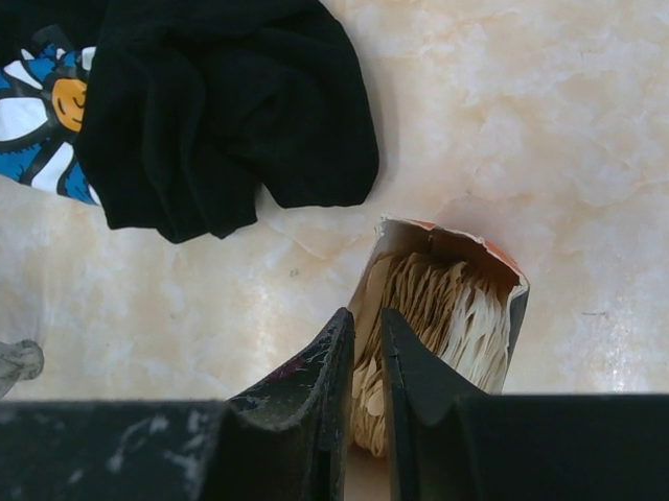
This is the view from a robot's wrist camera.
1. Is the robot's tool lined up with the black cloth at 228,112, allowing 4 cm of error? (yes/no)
no
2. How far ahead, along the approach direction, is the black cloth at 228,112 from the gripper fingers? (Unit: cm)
14.4 cm
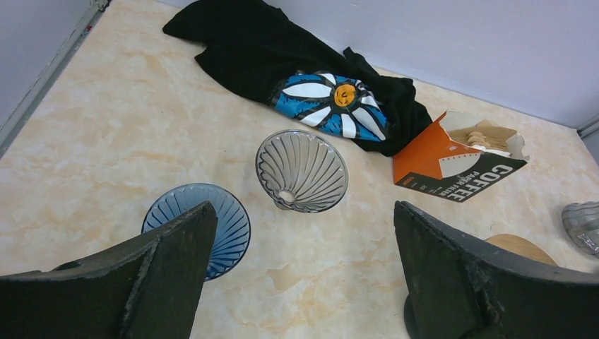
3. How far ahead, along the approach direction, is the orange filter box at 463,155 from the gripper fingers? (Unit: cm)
19.9 cm
